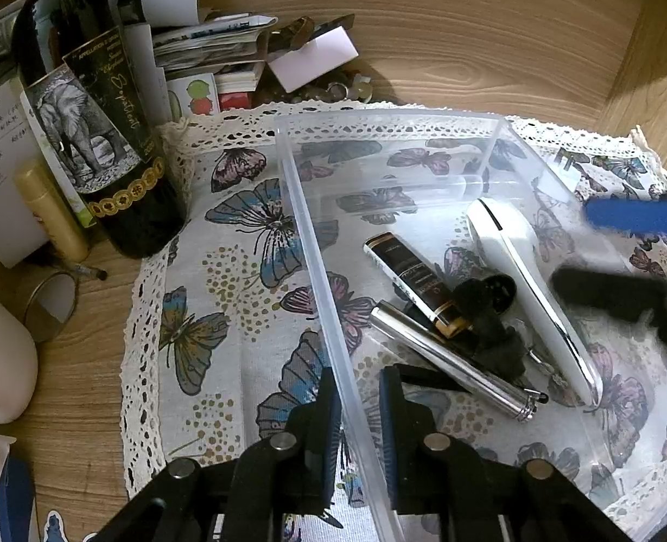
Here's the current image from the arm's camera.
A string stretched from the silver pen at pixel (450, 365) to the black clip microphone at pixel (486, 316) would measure 3 cm.
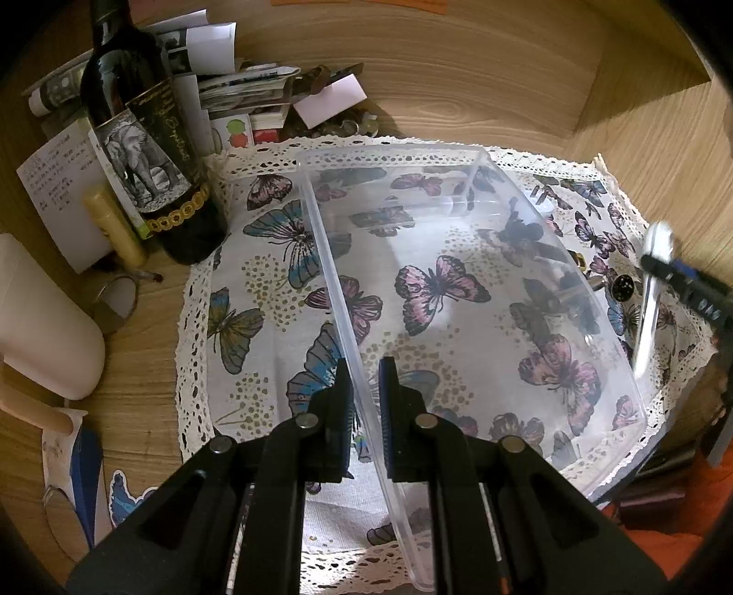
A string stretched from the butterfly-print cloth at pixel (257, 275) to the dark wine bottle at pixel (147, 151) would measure 13 cm.
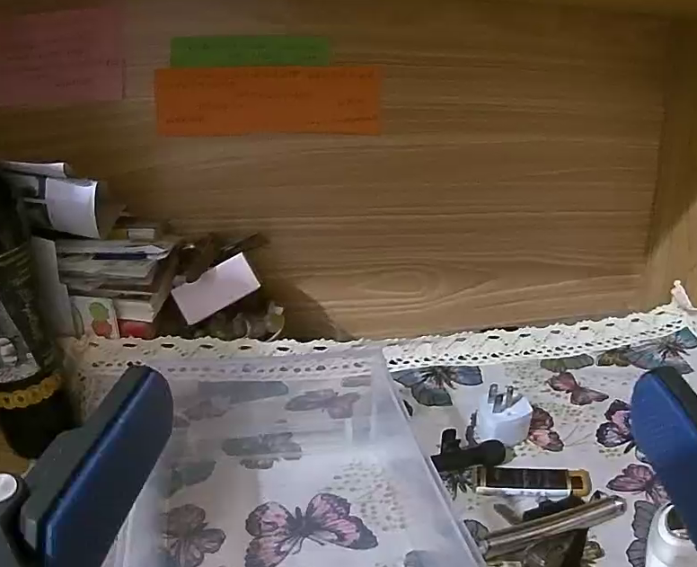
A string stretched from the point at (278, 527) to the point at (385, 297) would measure 29 cm.
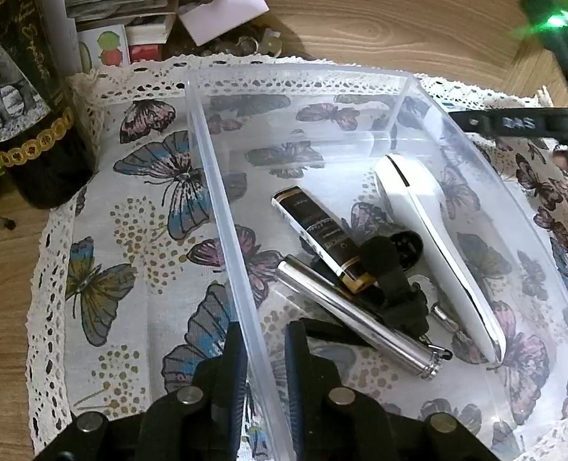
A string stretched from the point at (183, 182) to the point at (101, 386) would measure 14 cm.
